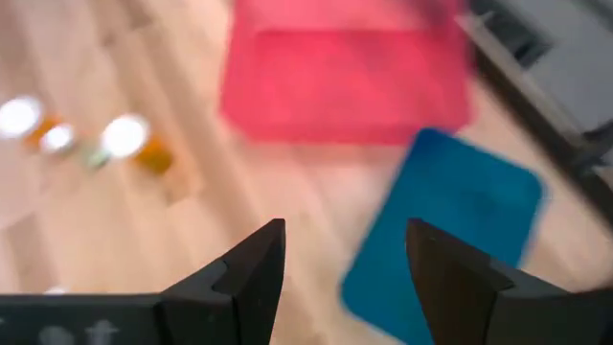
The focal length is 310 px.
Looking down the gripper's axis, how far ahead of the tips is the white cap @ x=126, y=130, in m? 0.201 meters
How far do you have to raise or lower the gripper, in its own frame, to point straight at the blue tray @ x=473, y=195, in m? Down 0.071 meters
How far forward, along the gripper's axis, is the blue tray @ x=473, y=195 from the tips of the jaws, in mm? 183 millimeters
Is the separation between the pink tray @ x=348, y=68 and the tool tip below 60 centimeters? Yes
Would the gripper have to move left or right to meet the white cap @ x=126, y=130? Left
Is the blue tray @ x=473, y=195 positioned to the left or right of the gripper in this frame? Right
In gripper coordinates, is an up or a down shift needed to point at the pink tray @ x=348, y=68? Up
